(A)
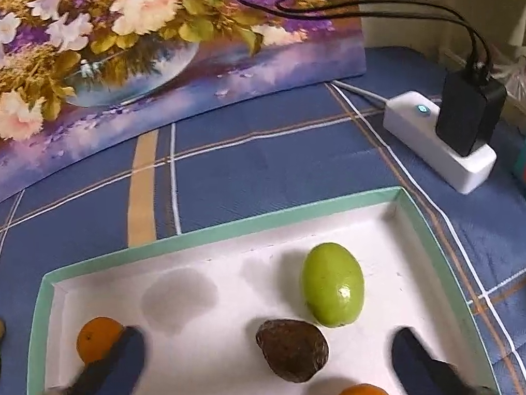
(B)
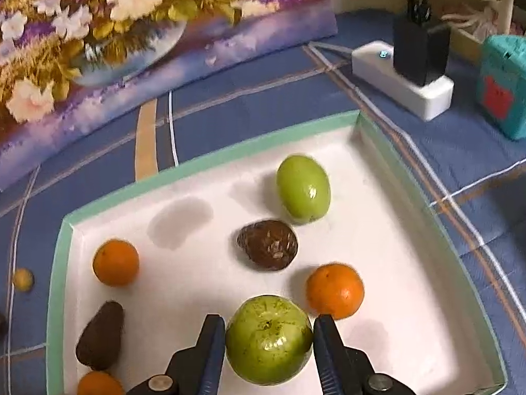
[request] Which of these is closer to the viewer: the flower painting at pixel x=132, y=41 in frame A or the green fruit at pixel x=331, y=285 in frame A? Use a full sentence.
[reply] Between the flower painting at pixel x=132, y=41 in frame A and the green fruit at pixel x=331, y=285 in frame A, the lens is nearest to the green fruit.
